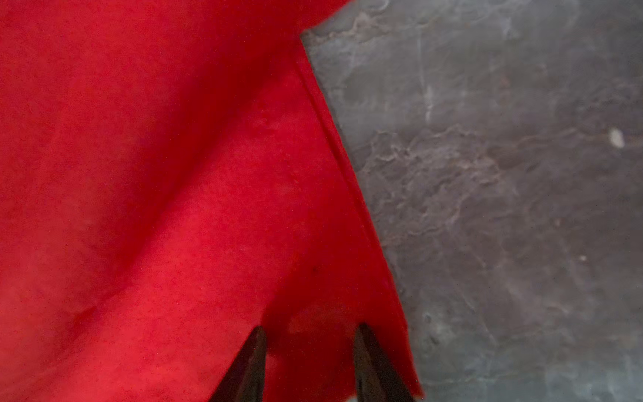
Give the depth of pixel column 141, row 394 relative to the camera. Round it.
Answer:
0.10 meters
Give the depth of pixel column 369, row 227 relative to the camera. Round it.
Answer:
0.10 meters
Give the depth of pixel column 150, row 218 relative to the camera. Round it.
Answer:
0.10 meters
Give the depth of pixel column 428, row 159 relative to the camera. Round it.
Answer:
0.10 meters
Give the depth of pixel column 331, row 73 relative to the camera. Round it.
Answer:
0.10 meters
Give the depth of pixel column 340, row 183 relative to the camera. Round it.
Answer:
0.10 meters
